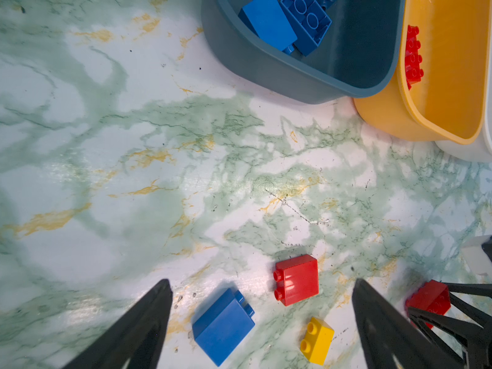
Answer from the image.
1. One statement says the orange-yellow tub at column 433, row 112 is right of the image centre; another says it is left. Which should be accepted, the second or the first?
the first
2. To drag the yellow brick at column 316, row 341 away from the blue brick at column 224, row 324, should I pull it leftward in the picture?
no
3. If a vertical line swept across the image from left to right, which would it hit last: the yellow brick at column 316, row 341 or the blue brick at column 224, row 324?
the yellow brick
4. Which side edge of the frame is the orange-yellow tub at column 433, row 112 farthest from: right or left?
left
